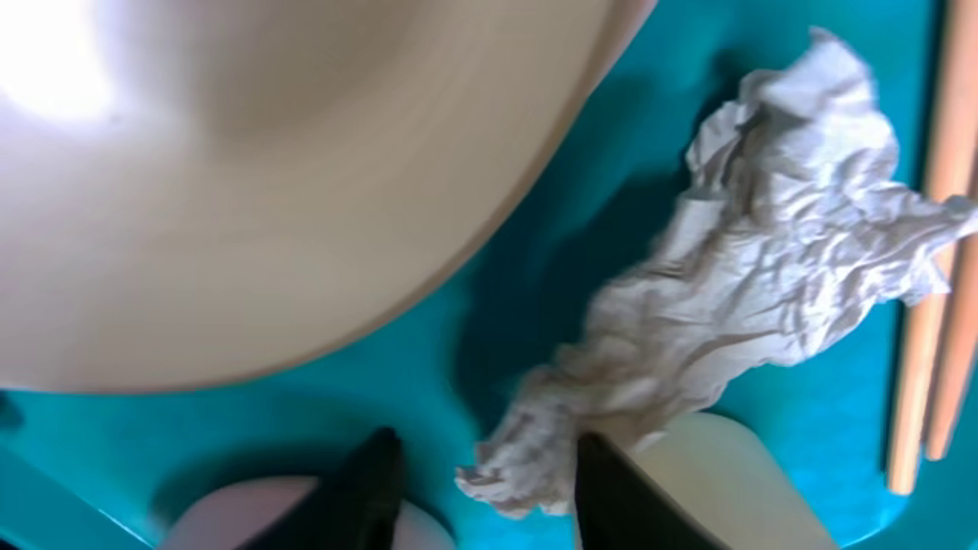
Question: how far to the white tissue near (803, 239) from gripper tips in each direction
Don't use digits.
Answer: six centimetres to the right, then four centimetres up, then one centimetre forward

